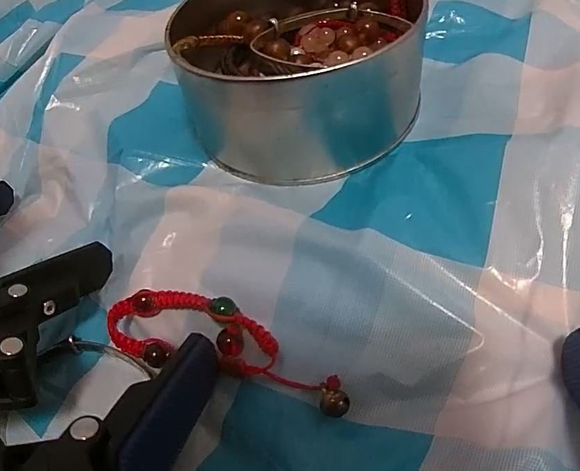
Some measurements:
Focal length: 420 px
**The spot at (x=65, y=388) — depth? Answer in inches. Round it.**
5 in.

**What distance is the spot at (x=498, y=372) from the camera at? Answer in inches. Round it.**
4 in.

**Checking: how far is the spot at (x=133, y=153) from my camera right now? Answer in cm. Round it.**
17 cm.

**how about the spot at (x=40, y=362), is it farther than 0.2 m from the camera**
No.

